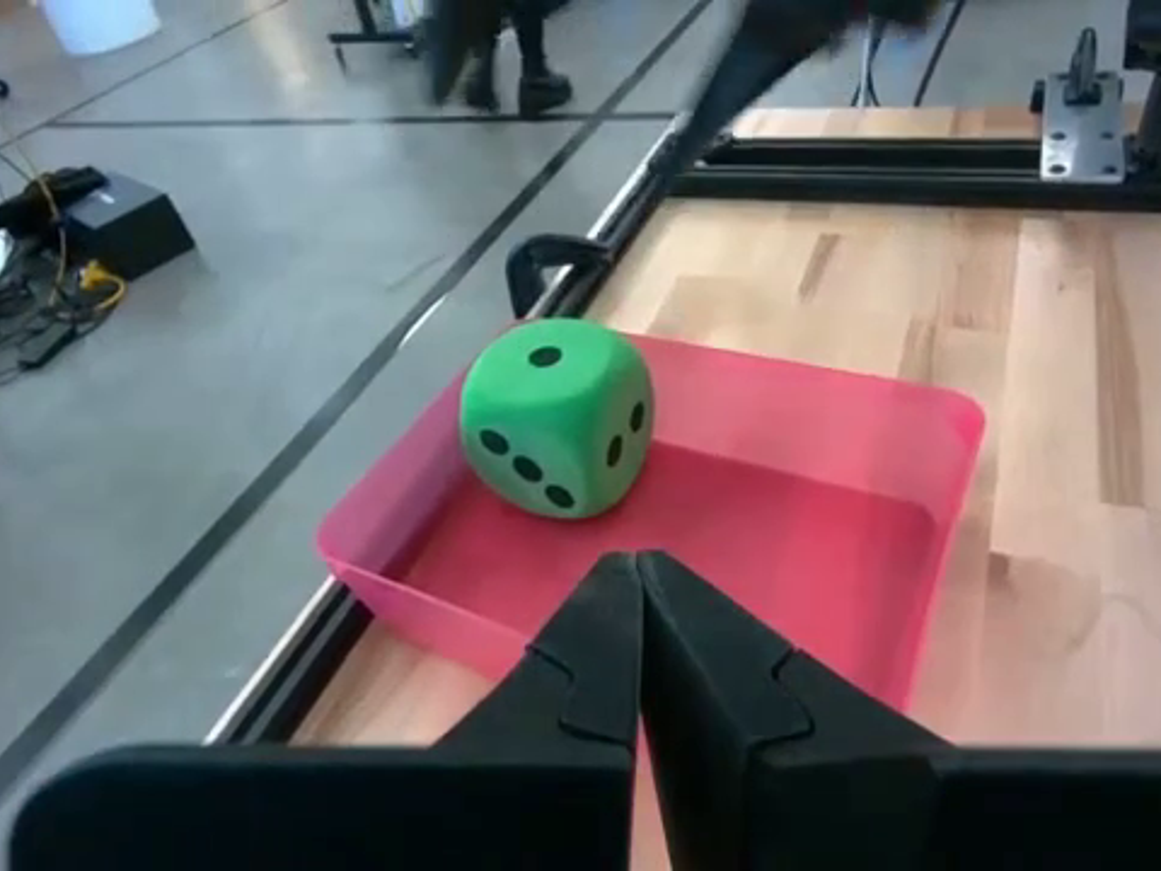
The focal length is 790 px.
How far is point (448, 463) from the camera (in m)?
0.433
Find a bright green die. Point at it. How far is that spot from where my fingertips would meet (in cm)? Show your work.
Where the fingertips would meet: at (638, 580), depth ≈ 11.0 cm
Bright green die: at (555, 419), depth ≈ 37.0 cm
Ahead = object depth - fingertip depth = 37.0 - 11.0 = 26.0 cm
Right of the fingertips ≈ -1.5 cm
Down from the fingertips ≈ -3.0 cm
Distance = √(ahead² + right² + down²) = √(26.0² + (-1.5)² + (-3.0)²) = 26.2 cm
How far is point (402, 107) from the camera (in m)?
3.671
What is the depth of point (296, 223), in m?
2.969
